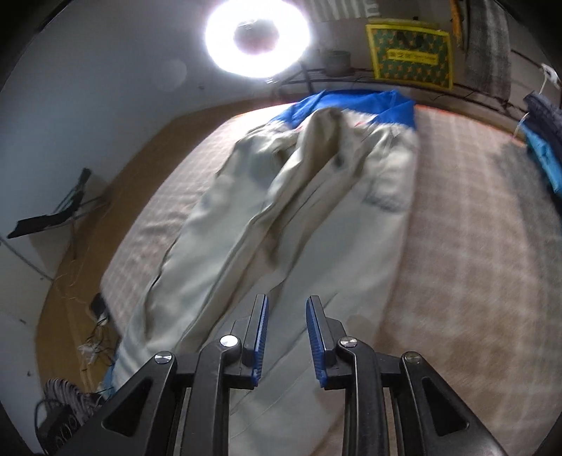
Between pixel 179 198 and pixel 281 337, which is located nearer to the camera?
pixel 281 337

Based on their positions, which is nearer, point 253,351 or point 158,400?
point 158,400

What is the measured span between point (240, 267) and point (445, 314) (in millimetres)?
189

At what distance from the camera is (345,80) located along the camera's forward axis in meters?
0.751

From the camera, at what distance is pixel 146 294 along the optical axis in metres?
0.197

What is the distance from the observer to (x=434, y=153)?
0.246m

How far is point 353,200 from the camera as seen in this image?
22.2 centimetres

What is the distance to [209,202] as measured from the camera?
0.258 meters

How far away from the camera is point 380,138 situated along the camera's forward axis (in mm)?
259

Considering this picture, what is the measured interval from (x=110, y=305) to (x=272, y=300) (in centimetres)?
36.3

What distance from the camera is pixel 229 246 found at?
8.70 inches

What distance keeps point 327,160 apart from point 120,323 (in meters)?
0.407

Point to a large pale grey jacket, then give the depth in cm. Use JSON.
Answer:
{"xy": [292, 196], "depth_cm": 22.9}

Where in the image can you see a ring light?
[256,35]

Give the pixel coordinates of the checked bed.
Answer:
[474,228]

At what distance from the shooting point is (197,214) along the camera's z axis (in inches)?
9.91

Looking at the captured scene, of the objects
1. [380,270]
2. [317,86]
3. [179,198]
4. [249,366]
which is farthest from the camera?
[317,86]

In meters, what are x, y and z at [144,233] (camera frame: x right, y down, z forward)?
(-0.271, -0.023, 0.362)

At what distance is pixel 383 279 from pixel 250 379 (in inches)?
5.61

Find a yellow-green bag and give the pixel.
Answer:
(409, 54)

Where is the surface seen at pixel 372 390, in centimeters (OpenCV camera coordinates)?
(2.7, 4.3, 5.0)
